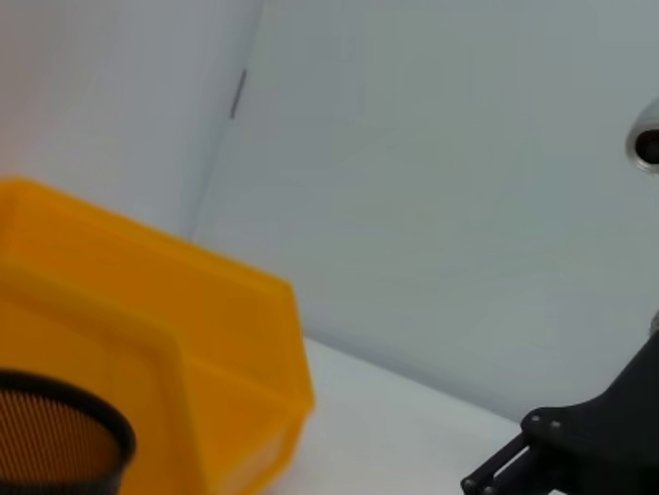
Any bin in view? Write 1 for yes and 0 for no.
1
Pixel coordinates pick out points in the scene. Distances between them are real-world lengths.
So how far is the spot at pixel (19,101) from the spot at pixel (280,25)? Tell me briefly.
Around 0.330 m, point to point.
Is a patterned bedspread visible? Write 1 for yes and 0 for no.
0
